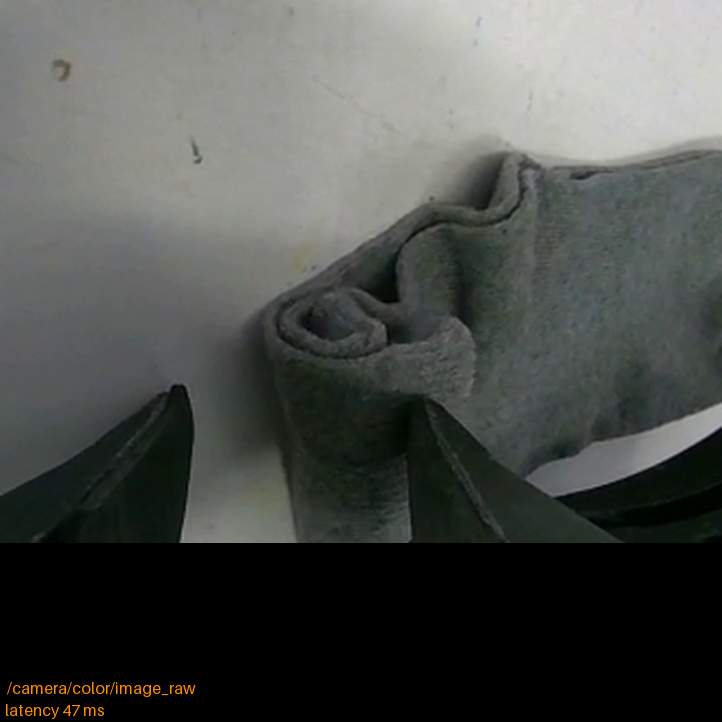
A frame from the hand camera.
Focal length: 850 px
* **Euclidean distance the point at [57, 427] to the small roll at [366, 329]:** 57 millimeters
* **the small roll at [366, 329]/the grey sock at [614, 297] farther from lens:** the grey sock
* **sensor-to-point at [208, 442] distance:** 159 millimeters
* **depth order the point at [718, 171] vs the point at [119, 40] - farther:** the point at [718, 171]
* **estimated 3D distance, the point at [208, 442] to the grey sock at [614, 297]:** 117 millimeters
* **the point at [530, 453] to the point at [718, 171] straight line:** 92 millimeters
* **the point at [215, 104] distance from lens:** 137 millimeters
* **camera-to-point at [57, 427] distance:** 136 millimeters
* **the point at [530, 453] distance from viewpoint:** 227 millimeters
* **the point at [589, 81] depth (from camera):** 202 millimeters
